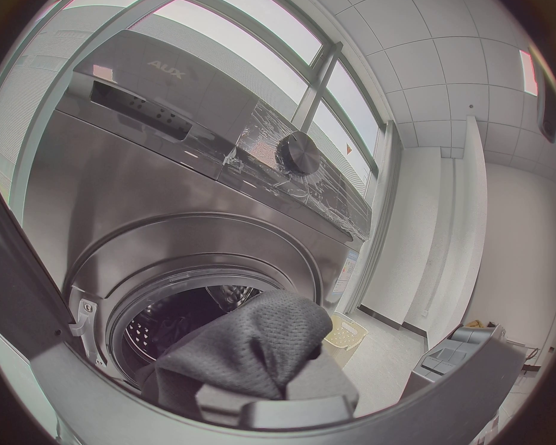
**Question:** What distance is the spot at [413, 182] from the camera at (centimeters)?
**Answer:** Somewhere near 194.4 centimeters.

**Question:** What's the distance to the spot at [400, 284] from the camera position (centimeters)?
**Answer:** I'd say 175.5 centimeters.

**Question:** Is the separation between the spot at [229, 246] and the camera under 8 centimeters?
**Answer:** nope

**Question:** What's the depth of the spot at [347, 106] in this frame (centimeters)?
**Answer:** That's 135.1 centimeters.

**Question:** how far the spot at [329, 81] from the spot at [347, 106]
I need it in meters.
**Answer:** ~0.363 meters

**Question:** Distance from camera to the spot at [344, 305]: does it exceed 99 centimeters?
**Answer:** yep

